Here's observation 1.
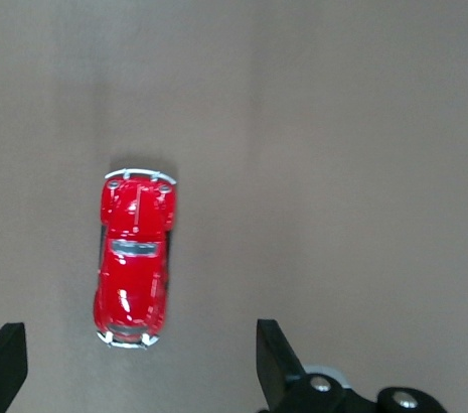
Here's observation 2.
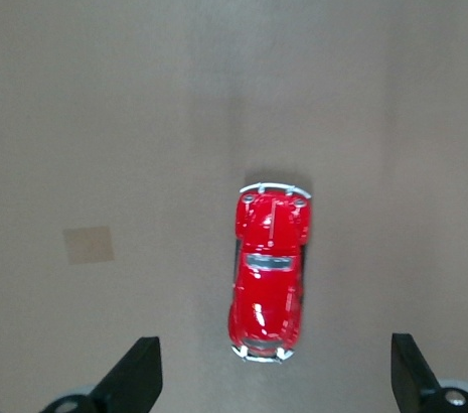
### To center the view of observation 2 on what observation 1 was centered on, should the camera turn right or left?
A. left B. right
B

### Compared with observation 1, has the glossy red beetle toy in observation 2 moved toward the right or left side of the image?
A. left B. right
B

